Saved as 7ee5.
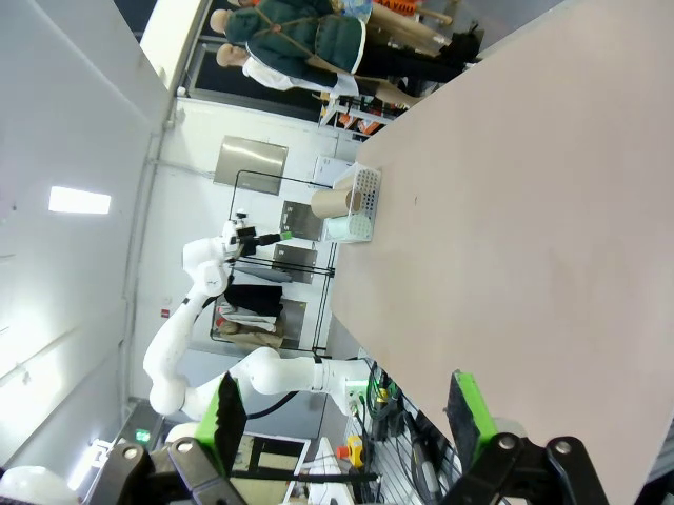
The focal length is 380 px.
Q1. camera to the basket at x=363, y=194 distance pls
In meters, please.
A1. 1.01

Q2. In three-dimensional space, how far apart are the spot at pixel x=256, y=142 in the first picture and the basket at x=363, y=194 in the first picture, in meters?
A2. 3.59

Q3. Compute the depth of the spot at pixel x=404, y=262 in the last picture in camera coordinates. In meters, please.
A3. 0.76

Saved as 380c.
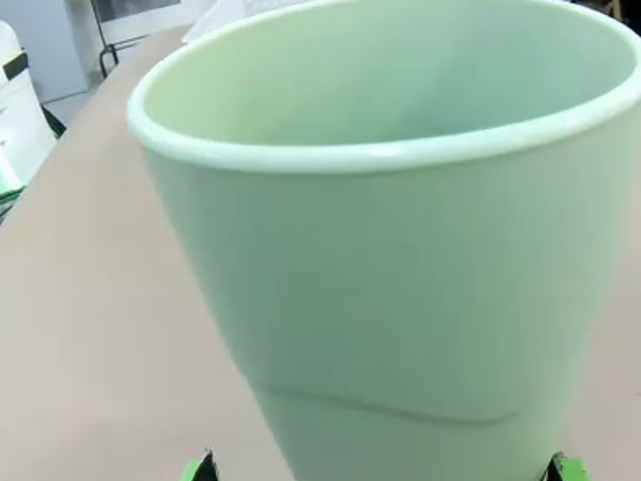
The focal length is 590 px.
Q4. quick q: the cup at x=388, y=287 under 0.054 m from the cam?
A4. Nope.

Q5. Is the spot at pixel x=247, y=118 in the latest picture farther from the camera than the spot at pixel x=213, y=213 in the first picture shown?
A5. Nope.

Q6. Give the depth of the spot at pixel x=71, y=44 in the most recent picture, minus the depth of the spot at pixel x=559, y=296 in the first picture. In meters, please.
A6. 3.13

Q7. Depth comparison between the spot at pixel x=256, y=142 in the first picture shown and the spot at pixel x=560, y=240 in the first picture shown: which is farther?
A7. spot at pixel x=256, y=142 in the first picture shown

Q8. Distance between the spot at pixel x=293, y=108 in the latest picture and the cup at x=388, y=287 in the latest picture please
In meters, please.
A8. 0.06

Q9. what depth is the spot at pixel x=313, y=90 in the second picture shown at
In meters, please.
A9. 0.12

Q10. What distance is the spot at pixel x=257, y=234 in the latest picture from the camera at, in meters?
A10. 0.07

